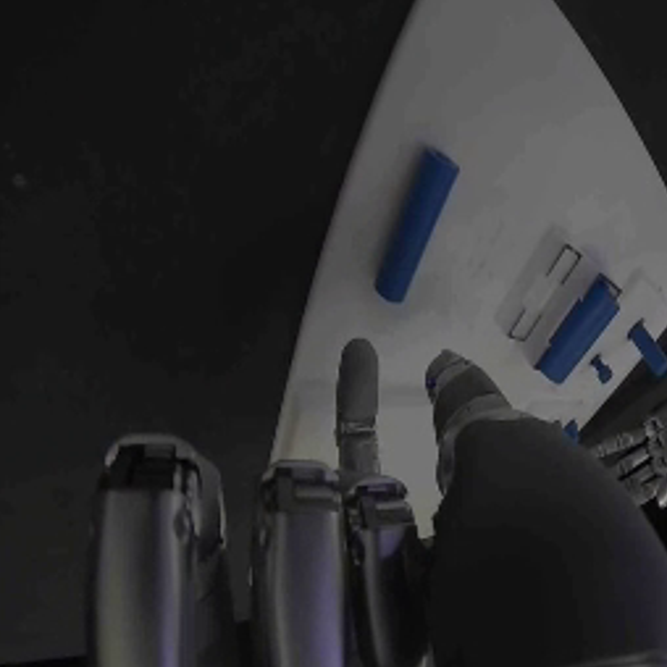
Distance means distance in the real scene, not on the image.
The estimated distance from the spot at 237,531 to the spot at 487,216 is 23.6 cm.
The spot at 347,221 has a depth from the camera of 13.8 cm.
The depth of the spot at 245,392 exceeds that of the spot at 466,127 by 4.9 cm.
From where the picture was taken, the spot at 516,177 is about 14.2 cm away.
